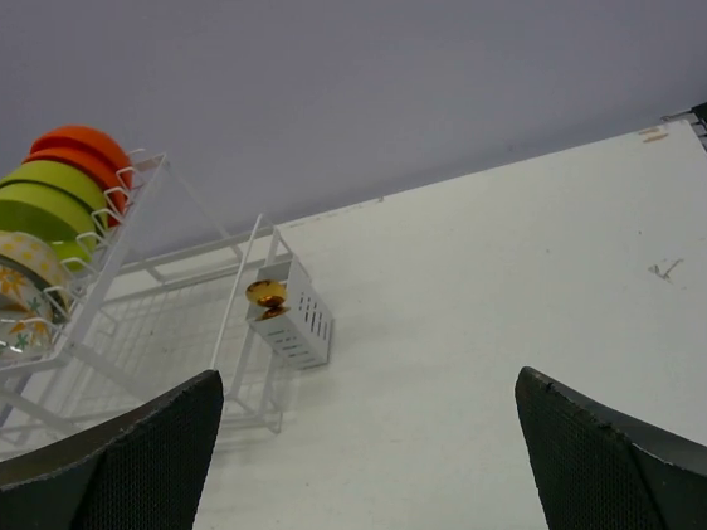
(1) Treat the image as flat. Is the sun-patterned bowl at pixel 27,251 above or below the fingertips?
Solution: Above
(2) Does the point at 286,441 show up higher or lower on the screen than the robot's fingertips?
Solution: Lower
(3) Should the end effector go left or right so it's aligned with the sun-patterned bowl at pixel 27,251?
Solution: Left
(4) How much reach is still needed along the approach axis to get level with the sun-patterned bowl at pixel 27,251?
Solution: 9.7 inches
